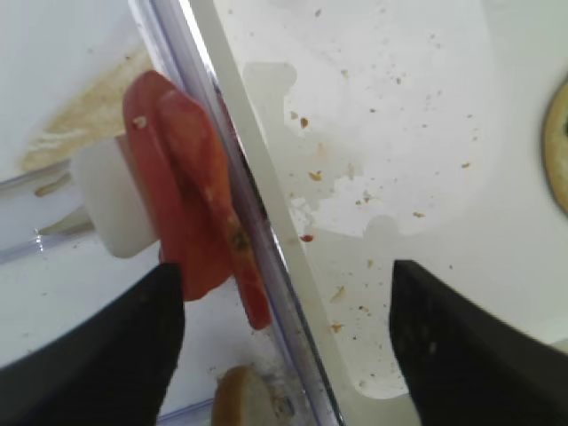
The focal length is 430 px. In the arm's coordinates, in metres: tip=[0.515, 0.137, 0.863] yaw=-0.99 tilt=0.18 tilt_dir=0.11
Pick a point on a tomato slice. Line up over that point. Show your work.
Tomato slice: pixel (178, 153)
Spot straight below the gripper: (271, 215)
Error right in the image ≈ -0.033 m
Error up in the image ≈ 0.036 m
Image right, in the arm's axes = (cos(yaw), sin(yaw)) = (cos(-0.99), sin(-0.99)) = (0.549, -0.836)
Image up, in the arm's axes = (-sin(yaw), cos(yaw)) = (0.836, 0.549)
Move = error right × image right + error up × image up = -0.033 × (0.549, -0.836) + 0.036 × (0.836, 0.549) = (0.012, 0.047) m
New position = tip + move = (0.515, 0.137) + (0.012, 0.047) = (0.527, 0.184) m
Length of the move = √(0.012² + 0.047²) = 0.049 m
Lined up before the move (within 0.02 m)? 0.049 ≥ 0.02, so no
